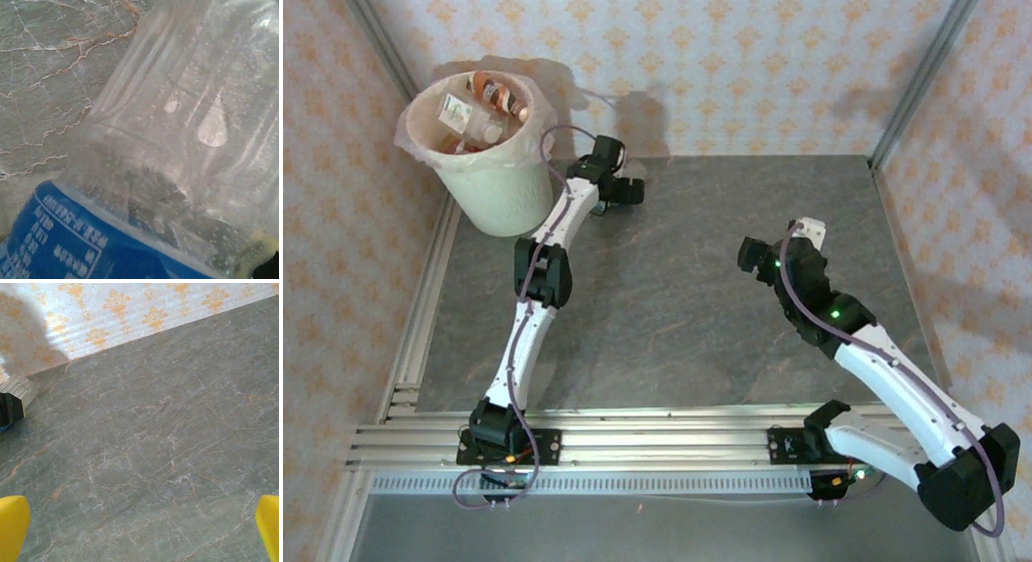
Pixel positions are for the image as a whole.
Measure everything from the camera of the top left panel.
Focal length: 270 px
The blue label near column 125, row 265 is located 0.037 m from the end effector's fingertips.
